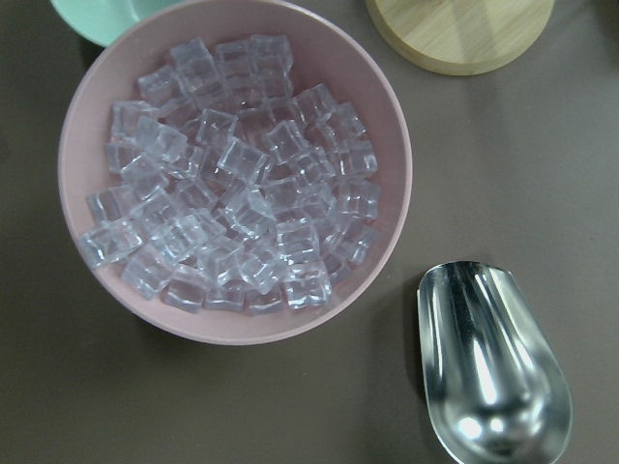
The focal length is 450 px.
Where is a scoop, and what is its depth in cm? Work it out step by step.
Location: (497, 391)
Opposite edges: (424, 371), (554, 357)
Span in pixels = sqrt((554 - 424)**2 + (371 - 357)**2) = 131 px
Physical span ~ 9.0 cm
Distance from the camera = focal length * physical span / span in pixels = 450 * 9.0 / 131 = 30.9 cm
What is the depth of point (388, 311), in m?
0.339
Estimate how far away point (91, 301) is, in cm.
34.3
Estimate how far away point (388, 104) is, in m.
0.267
